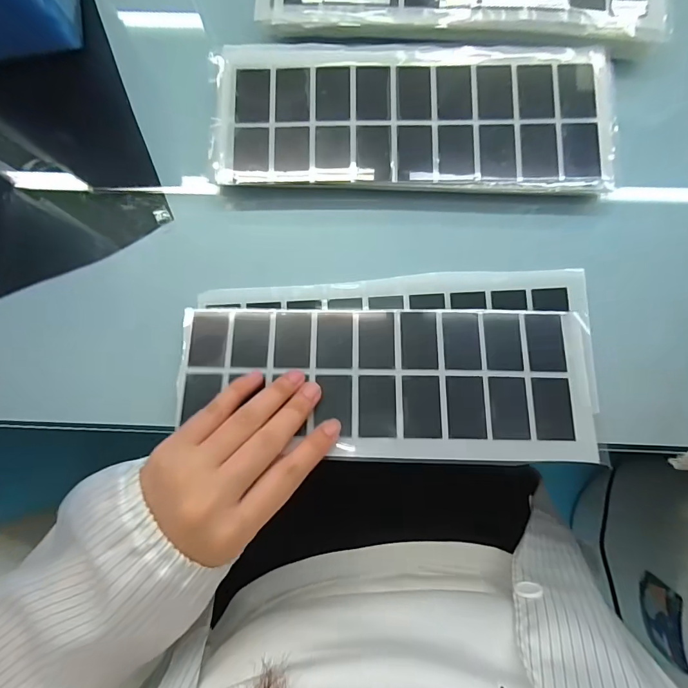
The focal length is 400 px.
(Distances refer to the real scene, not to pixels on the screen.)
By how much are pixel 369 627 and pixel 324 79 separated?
372 mm

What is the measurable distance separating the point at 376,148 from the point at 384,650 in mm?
318

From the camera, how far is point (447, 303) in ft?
0.915

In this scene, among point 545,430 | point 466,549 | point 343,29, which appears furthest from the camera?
point 466,549

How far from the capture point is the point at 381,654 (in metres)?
0.225

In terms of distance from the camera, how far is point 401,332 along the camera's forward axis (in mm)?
273

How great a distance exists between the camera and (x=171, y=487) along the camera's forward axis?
0.205 metres

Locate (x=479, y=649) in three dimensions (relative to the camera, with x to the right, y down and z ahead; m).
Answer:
(0.075, 0.170, 0.220)

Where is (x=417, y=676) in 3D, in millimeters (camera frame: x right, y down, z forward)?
(39, 176, 210)

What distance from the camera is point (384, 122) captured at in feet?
0.920

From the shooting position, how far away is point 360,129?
0.280 metres

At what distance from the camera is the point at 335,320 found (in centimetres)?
27.8

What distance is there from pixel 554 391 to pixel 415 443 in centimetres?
10.0

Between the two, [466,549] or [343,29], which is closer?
[343,29]

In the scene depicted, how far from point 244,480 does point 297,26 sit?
12.06 inches

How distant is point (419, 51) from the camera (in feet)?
0.928

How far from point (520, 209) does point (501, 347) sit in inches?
4.07

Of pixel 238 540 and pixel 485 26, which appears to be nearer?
pixel 238 540

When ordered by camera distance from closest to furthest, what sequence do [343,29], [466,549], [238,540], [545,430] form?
1. [238,540]
2. [545,430]
3. [343,29]
4. [466,549]

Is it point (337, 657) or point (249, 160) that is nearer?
point (337, 657)

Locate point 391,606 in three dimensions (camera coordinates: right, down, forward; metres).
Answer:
(0.033, 0.183, 0.276)

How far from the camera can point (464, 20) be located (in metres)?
0.276

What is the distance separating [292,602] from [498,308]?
10.19 inches
